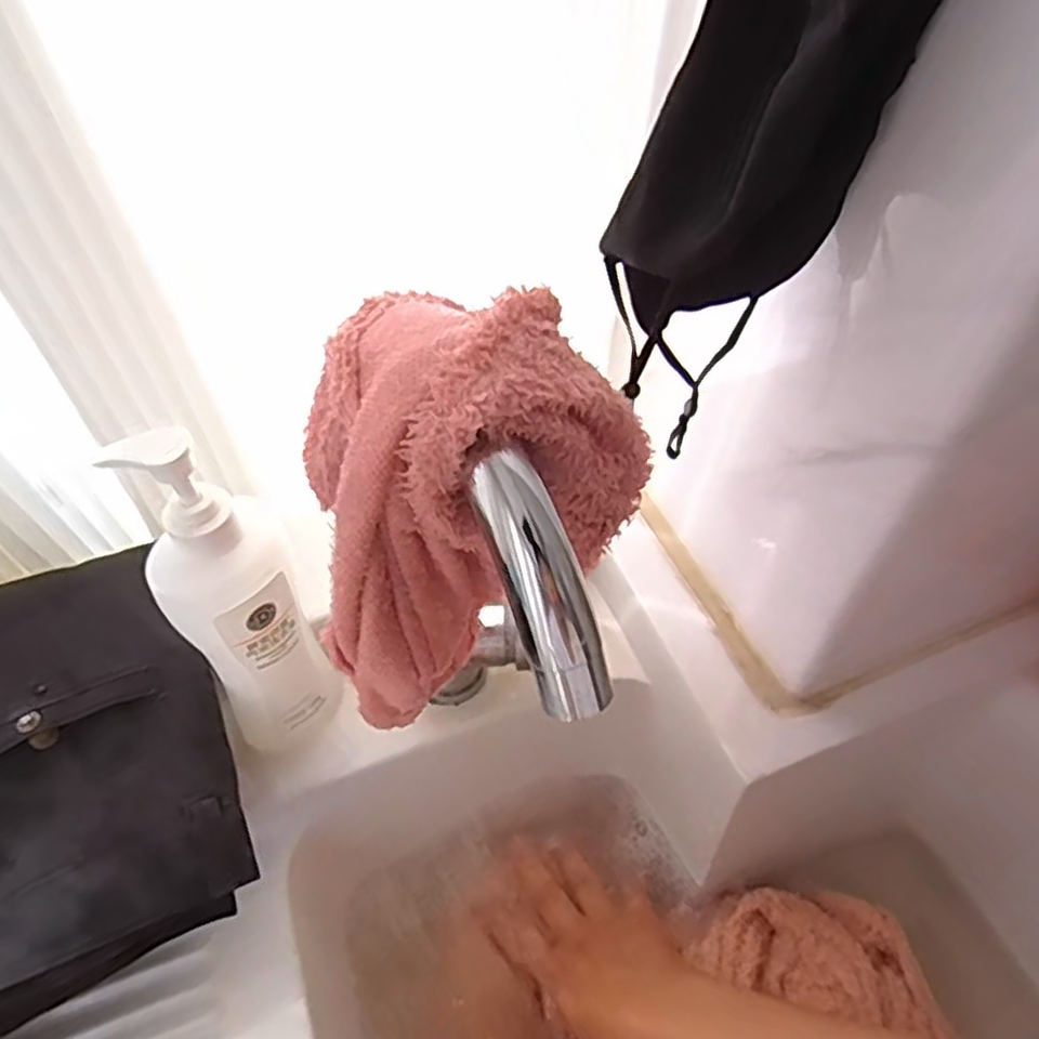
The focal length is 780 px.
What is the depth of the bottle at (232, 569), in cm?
39.6
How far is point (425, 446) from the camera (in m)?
0.221
